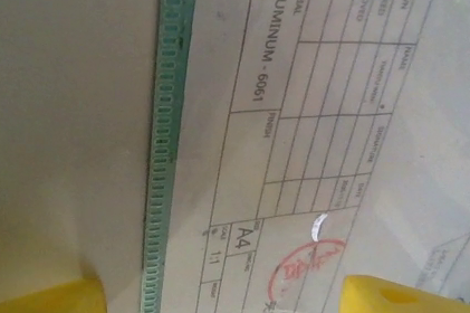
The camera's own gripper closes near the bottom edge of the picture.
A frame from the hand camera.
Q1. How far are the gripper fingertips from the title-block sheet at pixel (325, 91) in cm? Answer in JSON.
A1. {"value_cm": 4.9}

